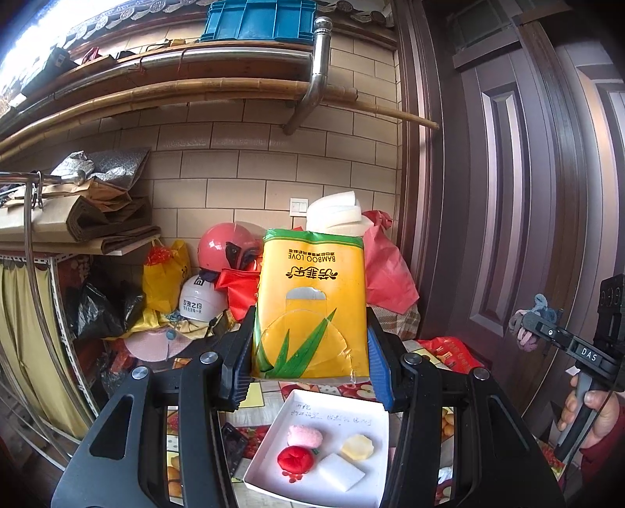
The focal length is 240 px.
[request] Quick one: depth of point (474,182)? (Unit: metres) Leave out the unit.
[reply] 0.852
[request] What distance is point (421,73) from the camera at? (Unit: metres) Leave out the unit.
[reply] 0.831
[request] How far away from the viewer does point (232,367) sit? (Unit: metres) Leave out the unit.
[reply] 0.070
[request] Please compute the straight-line distance between point (232,367) and point (190,89). (Unit: metres) Leave out the unit.
[reply] 0.790
[request] How much distance separates the camera from point (273,73)? (Unit: metres) Leave out the unit.
[reply] 0.618
[request] need distance point (273,73) to point (416,394)
(Unit: metres) Leave out the unit.
[reply] 0.861
[request] Work out how far point (416,394) is from the camera's viewpoint. (Unit: metres) Leave out the unit.
[reply] 0.058
[request] Not the pixel distance, the real one: how far is point (474,182) from point (291,129)? (Unit: metres) Leave out the unit.
[reply] 0.851
